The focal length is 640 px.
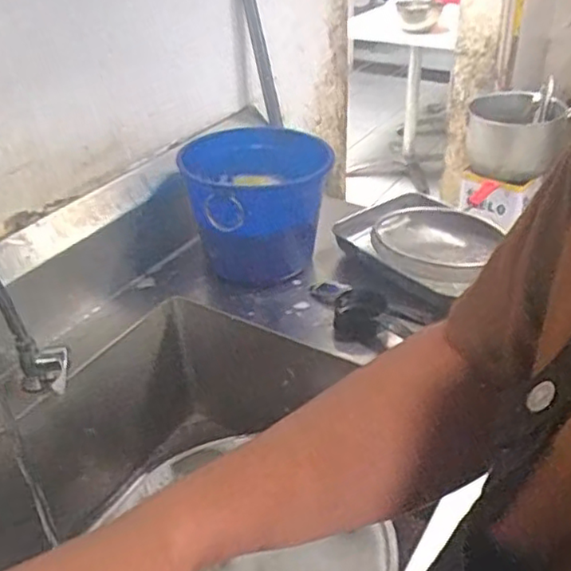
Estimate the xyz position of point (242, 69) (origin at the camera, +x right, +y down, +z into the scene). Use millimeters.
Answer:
(-67, -333, 981)

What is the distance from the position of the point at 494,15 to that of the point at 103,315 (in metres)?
1.534

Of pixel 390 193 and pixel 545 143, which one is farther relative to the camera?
pixel 390 193

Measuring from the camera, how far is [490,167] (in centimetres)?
190.8

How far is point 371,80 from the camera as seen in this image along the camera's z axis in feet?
9.006

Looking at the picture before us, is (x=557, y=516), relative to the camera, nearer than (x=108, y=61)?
Yes

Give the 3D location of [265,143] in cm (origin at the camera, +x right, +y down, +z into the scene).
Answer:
(-2.9, -21.1, 94.7)

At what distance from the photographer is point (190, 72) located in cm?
87.2

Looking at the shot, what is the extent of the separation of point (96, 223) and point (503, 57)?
1.553 metres

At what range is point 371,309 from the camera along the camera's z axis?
809 mm

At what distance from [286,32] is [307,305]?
48.0 cm

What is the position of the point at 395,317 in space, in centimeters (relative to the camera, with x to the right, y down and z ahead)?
(13.8, 4.0, 80.6)

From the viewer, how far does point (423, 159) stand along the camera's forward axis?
2508 mm

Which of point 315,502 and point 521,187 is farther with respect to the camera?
point 521,187

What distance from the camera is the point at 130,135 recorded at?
88.4 cm

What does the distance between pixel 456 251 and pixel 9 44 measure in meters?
0.644

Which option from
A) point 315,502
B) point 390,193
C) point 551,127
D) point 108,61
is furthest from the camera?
point 390,193

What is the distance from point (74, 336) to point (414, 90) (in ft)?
5.901

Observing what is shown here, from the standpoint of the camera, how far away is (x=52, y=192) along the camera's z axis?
883mm

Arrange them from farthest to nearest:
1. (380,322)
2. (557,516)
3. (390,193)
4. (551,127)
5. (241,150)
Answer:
(390,193)
(551,127)
(241,150)
(380,322)
(557,516)

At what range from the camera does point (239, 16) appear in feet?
2.931

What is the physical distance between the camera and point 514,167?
195.0 centimetres

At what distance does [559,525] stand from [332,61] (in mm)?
1104
